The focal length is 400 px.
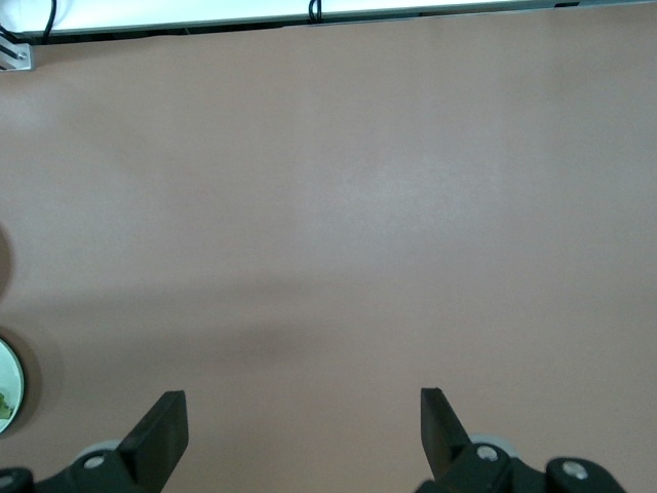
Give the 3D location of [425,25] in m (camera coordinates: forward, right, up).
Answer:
(0.618, 0.148, 0.349)

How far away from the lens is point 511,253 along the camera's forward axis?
2.091 feet

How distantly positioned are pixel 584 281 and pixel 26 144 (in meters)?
0.93

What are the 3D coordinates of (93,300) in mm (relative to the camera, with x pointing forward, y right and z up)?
(653, -393, -87)

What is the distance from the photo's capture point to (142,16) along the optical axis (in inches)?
23.82

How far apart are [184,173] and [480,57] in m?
0.51

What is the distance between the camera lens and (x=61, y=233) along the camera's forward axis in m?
0.65

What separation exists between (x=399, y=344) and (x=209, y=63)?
1.790 feet

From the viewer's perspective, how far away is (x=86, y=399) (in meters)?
0.66

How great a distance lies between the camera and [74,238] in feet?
2.12

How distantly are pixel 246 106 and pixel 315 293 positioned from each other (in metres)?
0.32

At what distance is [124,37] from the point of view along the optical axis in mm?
628

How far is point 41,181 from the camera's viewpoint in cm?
64.3

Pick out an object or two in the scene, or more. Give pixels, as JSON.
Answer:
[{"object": "mint plate", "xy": [8, 396]}]

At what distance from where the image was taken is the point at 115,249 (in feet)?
2.12
